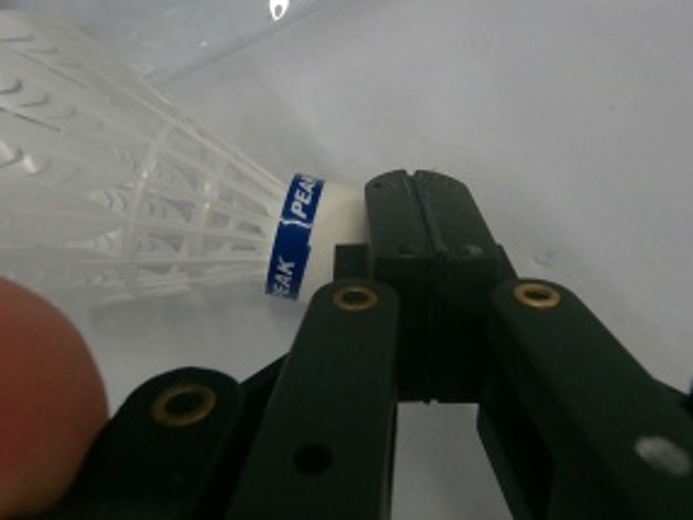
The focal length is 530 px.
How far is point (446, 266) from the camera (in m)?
0.079
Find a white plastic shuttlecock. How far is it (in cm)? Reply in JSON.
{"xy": [64, 188], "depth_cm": 8.9}
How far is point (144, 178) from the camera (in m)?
0.094
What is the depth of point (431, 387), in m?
0.084
